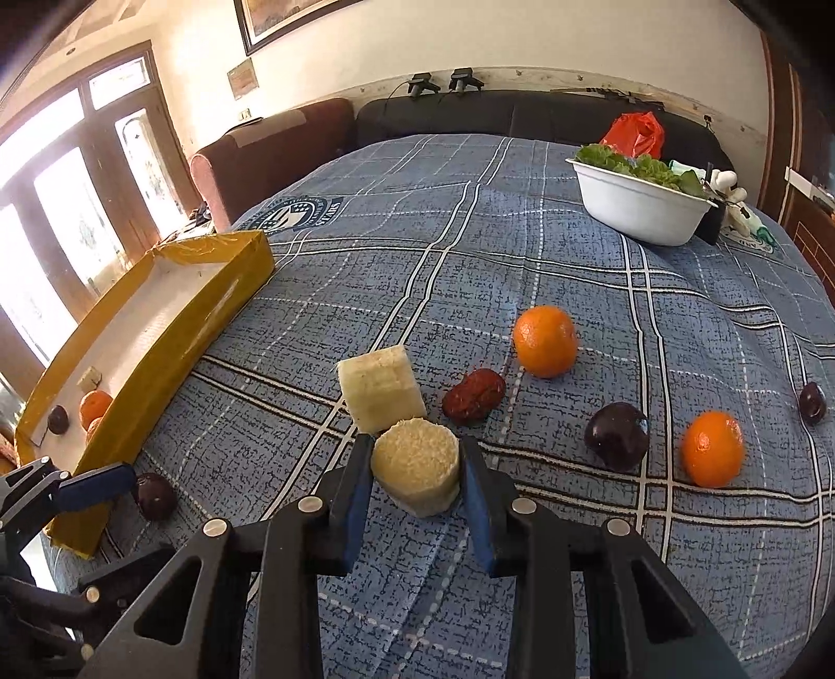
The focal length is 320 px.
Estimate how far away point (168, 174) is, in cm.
201.7
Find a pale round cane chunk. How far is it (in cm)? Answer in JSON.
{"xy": [416, 470], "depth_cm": 10.3}
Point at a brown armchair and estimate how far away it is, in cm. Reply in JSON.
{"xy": [261, 152], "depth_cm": 108.0}
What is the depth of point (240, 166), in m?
1.027
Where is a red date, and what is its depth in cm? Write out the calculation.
Position in the image: (474, 395)
Opposite edges: (450, 419), (499, 374)
Size in the image = sqrt((499 - 450)**2 + (419 - 374)**2) = 67 px
Actual size ~ 3.0 cm
Depth = focal length * actual size / size in the image = 320 * 3.0 / 67 = 14.3 cm
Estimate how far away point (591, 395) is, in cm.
14.0
